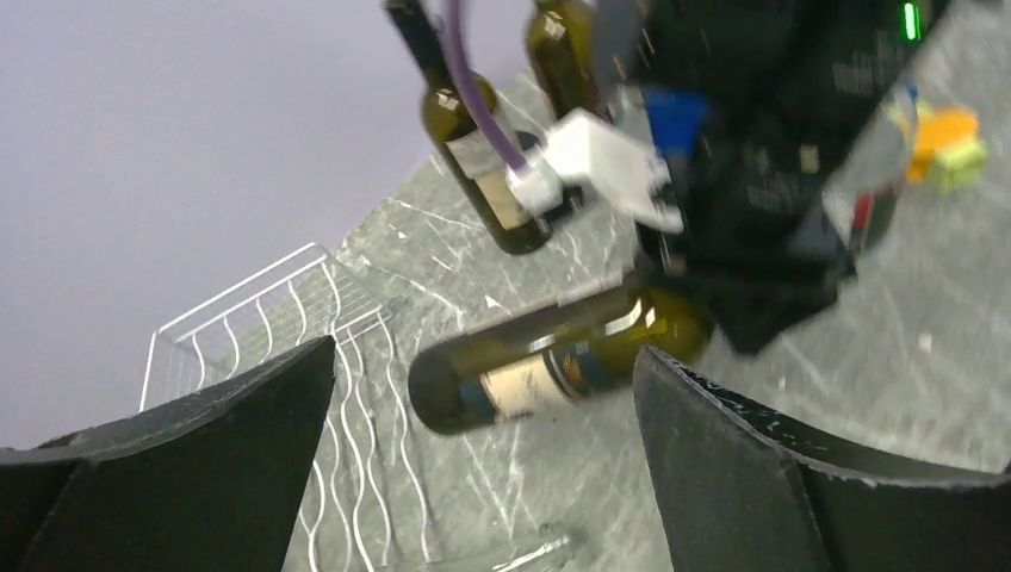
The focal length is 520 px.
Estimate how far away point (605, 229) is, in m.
0.57
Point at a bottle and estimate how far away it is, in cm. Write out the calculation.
Position in the image: (541, 360)
Edge pixels: (540, 306), (576, 401)
Size in pixels = √((576 − 540)² + (401 − 306)²) = 102 px
True size ≈ 6.5 cm
Distance from the camera = focal length × true size / size in pixels = 520 × 6.5 / 102 = 33.1 cm
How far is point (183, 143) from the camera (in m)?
0.57
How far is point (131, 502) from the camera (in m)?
0.06
